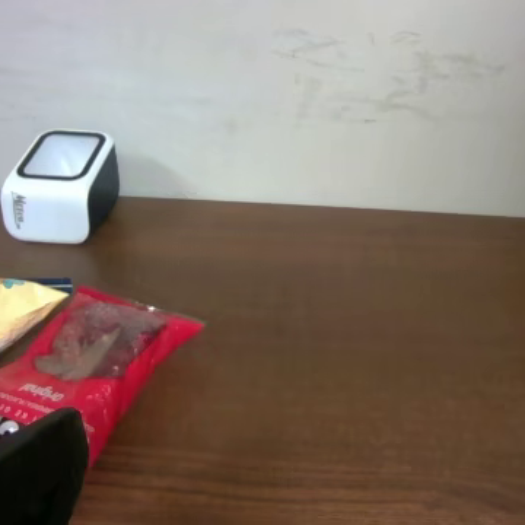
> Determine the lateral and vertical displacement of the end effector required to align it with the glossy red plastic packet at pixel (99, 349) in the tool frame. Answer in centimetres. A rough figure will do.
left 14 cm, down 11 cm
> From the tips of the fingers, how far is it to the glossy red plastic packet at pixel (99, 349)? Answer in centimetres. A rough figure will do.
around 26 cm
